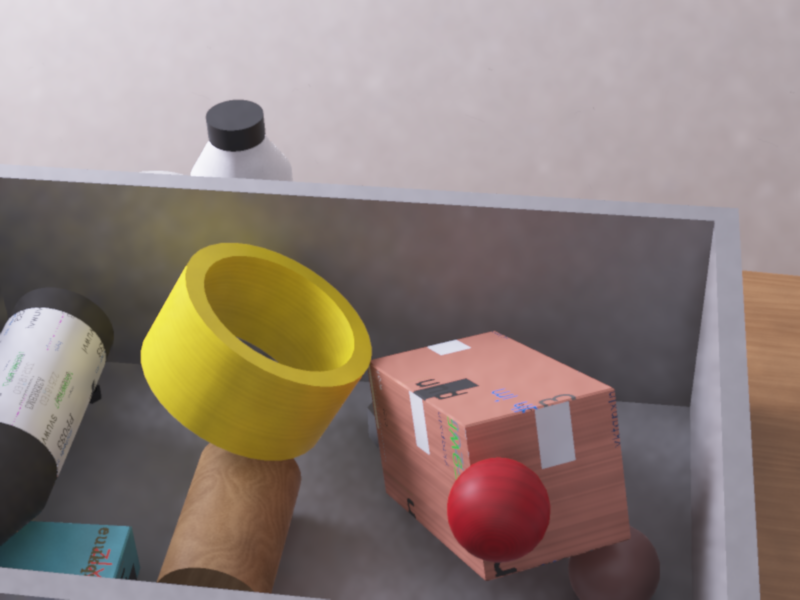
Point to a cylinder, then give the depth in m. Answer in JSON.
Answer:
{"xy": [233, 523], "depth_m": 0.629}

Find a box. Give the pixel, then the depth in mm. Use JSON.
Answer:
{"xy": [501, 417], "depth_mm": 579}

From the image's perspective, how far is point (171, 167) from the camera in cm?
122.6

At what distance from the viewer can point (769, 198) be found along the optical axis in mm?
1129

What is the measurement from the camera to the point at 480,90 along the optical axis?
1.120 m

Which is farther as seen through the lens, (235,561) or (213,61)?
(213,61)

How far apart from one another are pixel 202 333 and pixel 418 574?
149 mm

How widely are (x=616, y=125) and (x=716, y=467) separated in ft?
1.888

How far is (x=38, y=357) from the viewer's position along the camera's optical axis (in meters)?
0.667

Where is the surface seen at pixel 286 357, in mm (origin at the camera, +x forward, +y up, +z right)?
(718, -28, -56)

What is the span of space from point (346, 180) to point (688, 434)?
1.742ft

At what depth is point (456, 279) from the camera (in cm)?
71.5

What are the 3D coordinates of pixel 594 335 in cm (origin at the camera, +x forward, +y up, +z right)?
(72.5, -1.8, 9.6)

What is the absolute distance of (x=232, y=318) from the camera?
2.336ft

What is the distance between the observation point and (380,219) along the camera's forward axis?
0.699 meters

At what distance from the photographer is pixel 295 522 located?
0.692 meters

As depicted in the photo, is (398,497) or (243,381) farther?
(398,497)

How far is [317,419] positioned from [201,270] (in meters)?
0.085

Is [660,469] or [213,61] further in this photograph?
[213,61]
